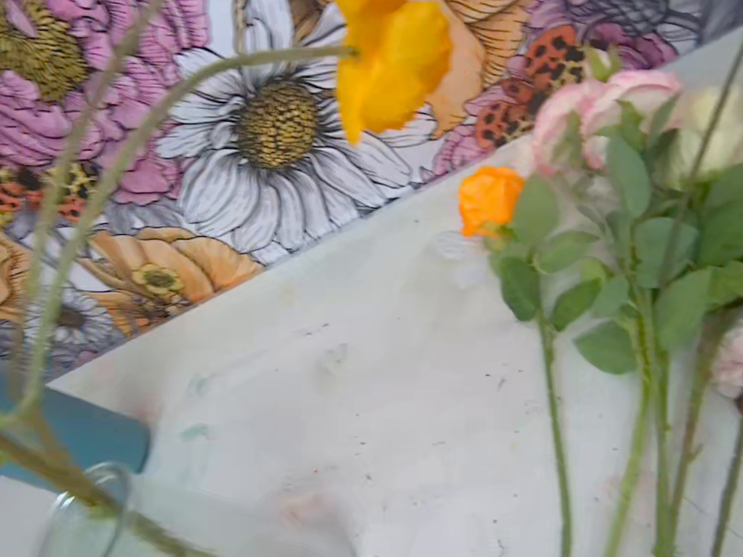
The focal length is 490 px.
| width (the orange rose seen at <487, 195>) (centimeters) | 5 |
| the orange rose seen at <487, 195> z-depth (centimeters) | 45 |
